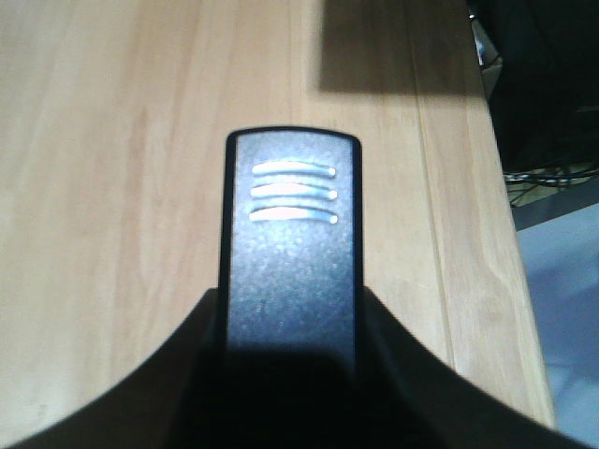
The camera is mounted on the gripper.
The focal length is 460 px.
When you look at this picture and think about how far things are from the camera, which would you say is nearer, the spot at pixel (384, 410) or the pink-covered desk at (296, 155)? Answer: I'd need a view that shows the pink-covered desk, and this one doesn't.
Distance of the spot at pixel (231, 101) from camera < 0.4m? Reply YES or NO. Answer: YES
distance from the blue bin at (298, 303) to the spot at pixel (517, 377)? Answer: This image doesn't seem to have a blue bin in it.
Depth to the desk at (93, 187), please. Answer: 0.262m from the camera.
